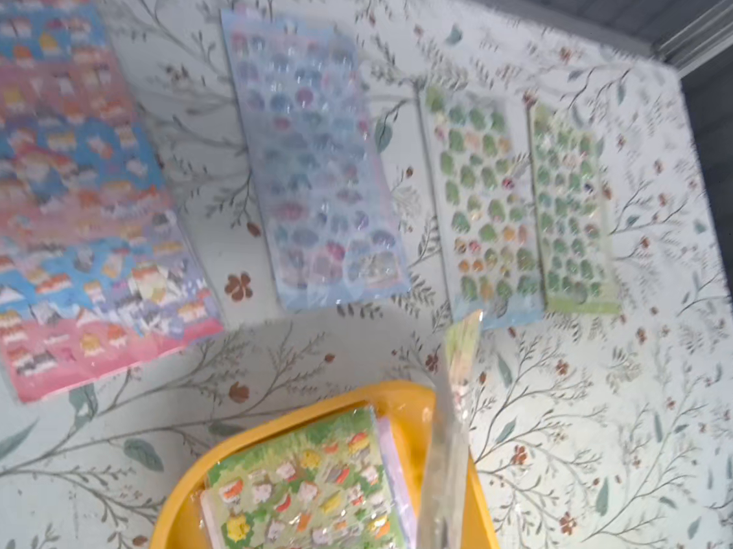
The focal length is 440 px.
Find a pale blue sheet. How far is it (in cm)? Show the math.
Location: (313, 161)
Edges: (285, 15), (347, 303)
Size in pixels = sqrt((347 - 285)^2 + (303 - 15)^2) = 295 px
Actual size: about 19.6 cm
Depth = focal length * actual size / size in pixels = 440 * 19.6 / 295 = 29.2 cm
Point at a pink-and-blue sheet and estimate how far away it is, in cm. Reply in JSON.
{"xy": [31, 168], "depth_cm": 22.2}
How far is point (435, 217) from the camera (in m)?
0.351
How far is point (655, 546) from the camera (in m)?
0.428
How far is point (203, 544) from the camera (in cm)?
21.4
